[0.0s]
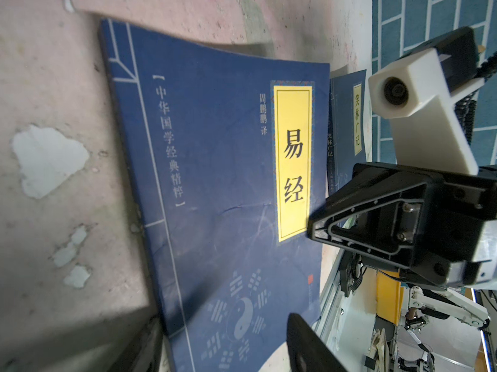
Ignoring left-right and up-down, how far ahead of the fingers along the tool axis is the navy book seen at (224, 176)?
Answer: 37 mm
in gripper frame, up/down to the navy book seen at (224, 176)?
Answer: 52 mm up
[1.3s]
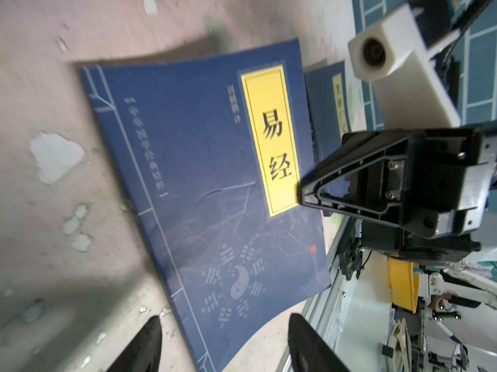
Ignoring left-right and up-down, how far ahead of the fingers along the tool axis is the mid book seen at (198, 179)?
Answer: 51 mm
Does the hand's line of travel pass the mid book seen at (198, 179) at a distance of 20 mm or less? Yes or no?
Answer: no
